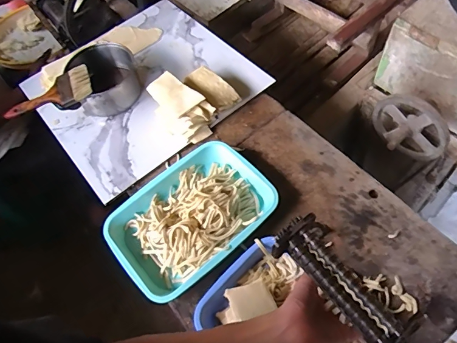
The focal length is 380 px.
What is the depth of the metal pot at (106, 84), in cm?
93.1
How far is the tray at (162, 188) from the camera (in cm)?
75.6
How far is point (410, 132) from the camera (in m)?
0.912
